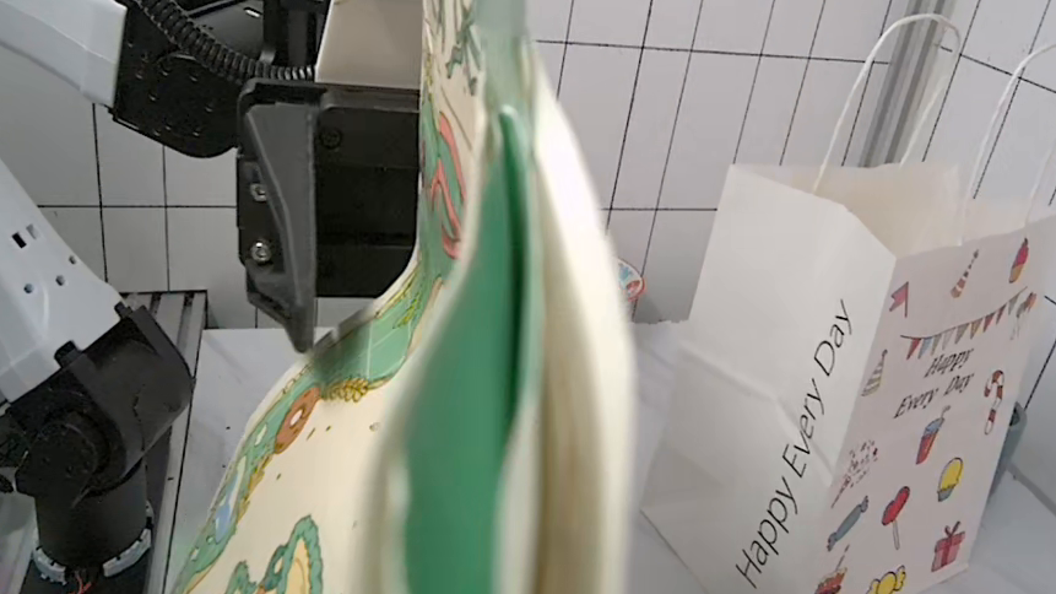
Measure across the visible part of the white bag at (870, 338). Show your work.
Actual span ≈ 23.0 cm
Edge pixels: (696, 289), (1018, 381)
Span in the image = √((1018 − 696)² + (381 − 289)²) = 335 px
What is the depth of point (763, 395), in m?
0.52
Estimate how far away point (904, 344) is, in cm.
45.7
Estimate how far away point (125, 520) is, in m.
0.49
